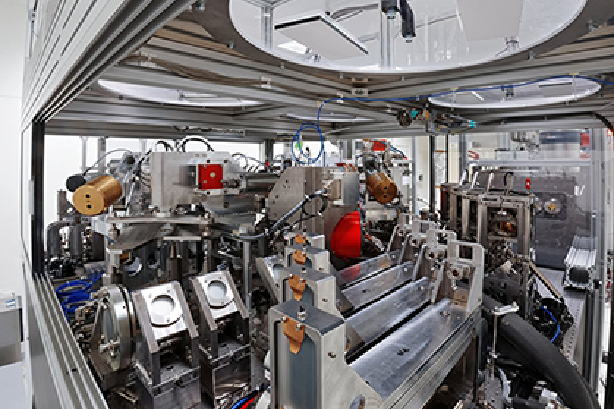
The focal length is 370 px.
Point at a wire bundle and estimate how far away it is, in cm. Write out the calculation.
Location: (76, 293)
Opposite edges: (62, 307), (100, 273)
Size in the image = √((100 - 62)² + (307 - 273)²) = 51 px
Real size ≈ 13.2 cm
Distance = focal length × real size / size in the image = 370 × 13.2 / 51 = 95.8 cm
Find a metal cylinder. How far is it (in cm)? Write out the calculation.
Location: (97, 195)
Opposite edges: (75, 207), (119, 183)
Size in the image = √((119 - 75)² + (207 - 183)²) = 50 px
Real size ≈ 9.9 cm
Distance = focal length × real size / size in the image = 370 × 9.9 / 50 = 73.3 cm
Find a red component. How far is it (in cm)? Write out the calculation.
Location: (348, 236)
Opposite edges: (343, 258), (353, 211)
Size in the image = √((353 - 343)² + (258 - 211)²) = 48 px
Real size ≈ 13.1 cm
Distance = focal length × real size / size in the image = 370 × 13.1 / 48 = 101.0 cm
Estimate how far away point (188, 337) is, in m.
0.576
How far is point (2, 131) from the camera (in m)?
1.066
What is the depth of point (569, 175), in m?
1.170
